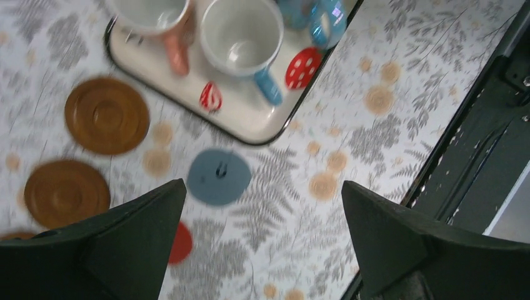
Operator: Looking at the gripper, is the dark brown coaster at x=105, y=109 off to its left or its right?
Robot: left
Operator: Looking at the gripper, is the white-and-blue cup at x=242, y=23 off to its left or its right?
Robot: left
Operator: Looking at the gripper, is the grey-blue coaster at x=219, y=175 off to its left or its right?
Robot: left
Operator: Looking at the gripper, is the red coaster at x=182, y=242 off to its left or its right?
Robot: left
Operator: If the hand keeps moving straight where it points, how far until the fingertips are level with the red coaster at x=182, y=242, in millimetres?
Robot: 67 millimetres
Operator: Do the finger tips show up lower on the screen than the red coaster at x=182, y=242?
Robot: no
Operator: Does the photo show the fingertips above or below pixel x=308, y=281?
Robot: above
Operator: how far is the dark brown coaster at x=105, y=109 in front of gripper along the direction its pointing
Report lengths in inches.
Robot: 8 inches
